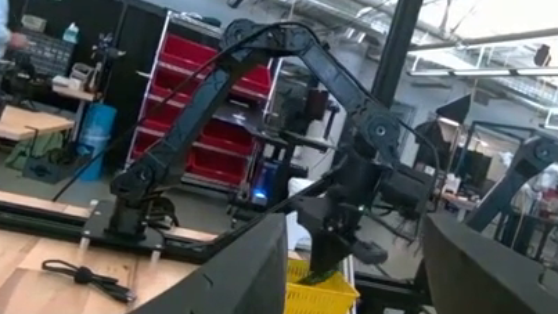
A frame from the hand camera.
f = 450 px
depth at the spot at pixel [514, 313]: 6.4cm
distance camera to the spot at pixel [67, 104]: 382.4cm
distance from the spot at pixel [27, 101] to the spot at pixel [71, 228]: 194.7cm
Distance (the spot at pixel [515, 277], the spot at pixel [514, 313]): 0.7cm
